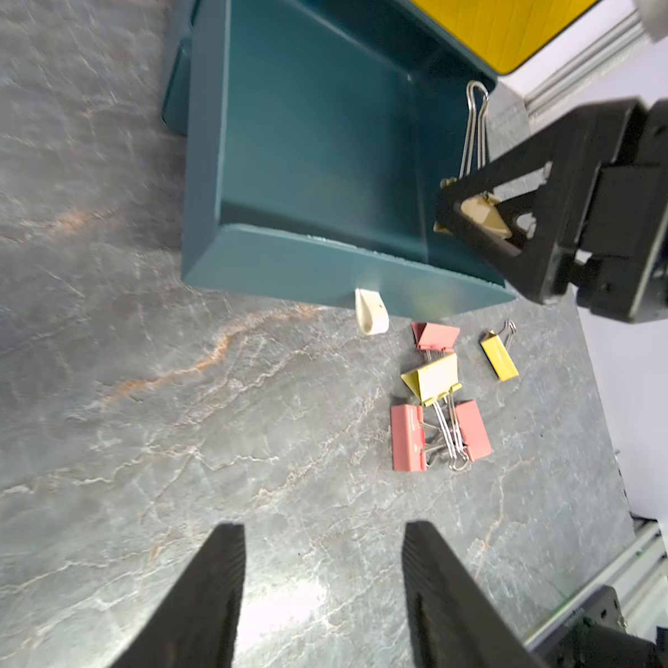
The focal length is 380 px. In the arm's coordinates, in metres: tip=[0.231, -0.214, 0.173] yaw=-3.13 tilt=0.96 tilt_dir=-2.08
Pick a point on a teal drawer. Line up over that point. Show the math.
Teal drawer: at (326, 101)
Where the gripper would land: (160, 498)
Gap right in the image: about 0.058 m
Gap up in the image: about 0.239 m
Image right, in the arm's axes = (cos(yaw), sin(yaw)) = (cos(-3.13), sin(-3.13)) = (-1.000, -0.012)
Image up, in the arm's axes = (-sin(yaw), cos(yaw)) = (0.012, -1.000)
Move = gap right * image right + gap up * image up = 0.058 * (-1.000, -0.012) + 0.239 * (0.012, -1.000) = (-0.055, -0.240) m
Goal = tip + move = (0.231, -0.214) + (-0.055, -0.240) = (0.176, -0.454) m
Length of the move = sqrt((-0.055)^2 + (-0.240)^2) = 0.246 m
Lined up before the move (within 0.02 m)? 0.246 >= 0.02, so no
